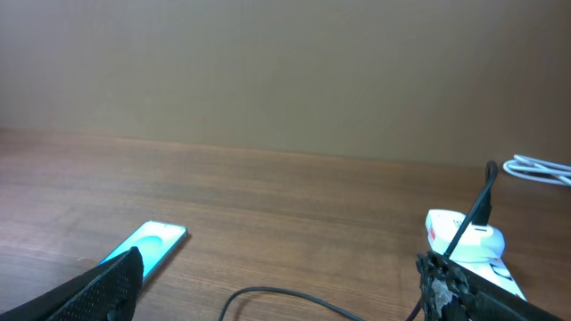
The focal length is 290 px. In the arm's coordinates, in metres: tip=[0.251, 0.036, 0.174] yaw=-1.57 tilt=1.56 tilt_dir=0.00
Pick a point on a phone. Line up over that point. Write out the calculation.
Phone: pixel (157, 236)
Going straight down, the gripper lands: below the image
Gap right in the image ≈ -0.163 m
Gap up in the image ≈ 0.225 m
Image right, in the arm's axes = (cos(yaw), sin(yaw)) = (cos(-1.57), sin(-1.57)) = (0.001, -1.000)
Image up, in the arm's axes = (-sin(yaw), cos(yaw)) = (1.000, 0.001)
Move = gap right × image right + gap up × image up = -0.163 × (0.001, -1.000) + 0.225 × (1.000, 0.001) = (0.225, 0.163) m
Goal = tip + move = (0.251, 0.036) + (0.225, 0.163) = (0.476, 0.199) m
Distance to move = √(0.225² + 0.163²) = 0.278 m
Lined up before moving (within 0.02 m)? 0.278 ≥ 0.02, so no
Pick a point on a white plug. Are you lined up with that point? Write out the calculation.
White plug: pixel (480, 246)
Going straight down, the gripper lands: below the image
Gap right in the image ≈ 0.209 m
Gap up in the image ≈ 0.165 m
Image right, in the arm's axes = (cos(yaw), sin(yaw)) = (cos(-1.57), sin(-1.57)) = (0.001, -1.000)
Image up, in the arm's axes = (-sin(yaw), cos(yaw)) = (1.000, 0.001)
Move = gap right × image right + gap up × image up = 0.209 × (0.001, -1.000) + 0.165 × (1.000, 0.001) = (0.165, -0.209) m
Goal = tip + move = (0.251, 0.036) + (0.165, -0.209) = (0.416, -0.173) m
Distance to move = √(0.165² + (-0.209)²) = 0.266 m
Lined up (within 0.02 m)? 0.266 ≥ 0.02, so no
